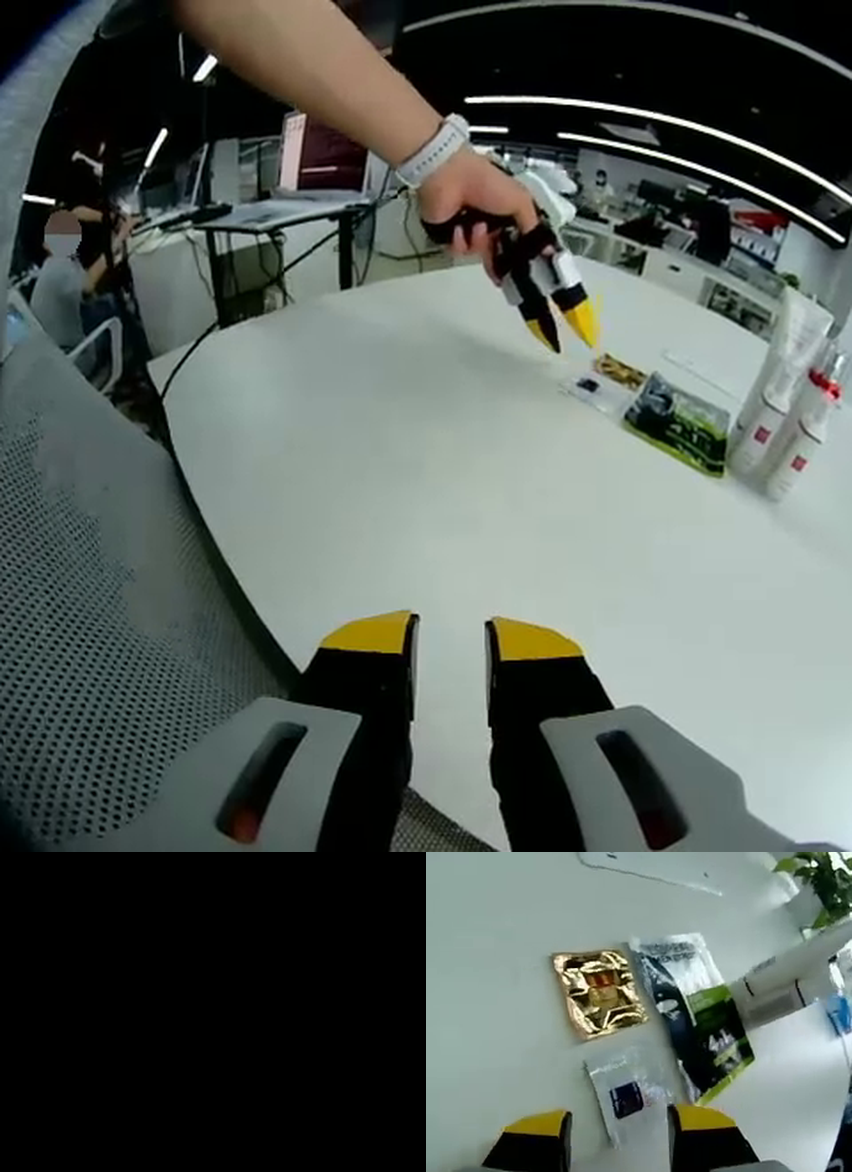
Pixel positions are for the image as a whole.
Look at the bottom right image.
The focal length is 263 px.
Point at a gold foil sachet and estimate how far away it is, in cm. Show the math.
Position in the image: (599, 991)
Endpoints: (587, 953), (613, 1032)
Apparent span = sqrt((613 - 587)^2 + (1032 - 953)^2) = 83 px
Physical span ≈ 6.1 cm
Depth = focal length * physical span / apparent span = 263 * 6.1 / 83 = 19.3 cm
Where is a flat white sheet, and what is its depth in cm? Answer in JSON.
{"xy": [642, 862], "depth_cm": 29.3}
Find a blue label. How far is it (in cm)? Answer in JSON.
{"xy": [624, 1096], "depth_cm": 16.5}
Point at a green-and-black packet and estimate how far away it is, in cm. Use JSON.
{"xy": [710, 1019], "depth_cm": 23.5}
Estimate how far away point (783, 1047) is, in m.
0.325
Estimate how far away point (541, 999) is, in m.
0.161
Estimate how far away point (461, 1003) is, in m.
0.131
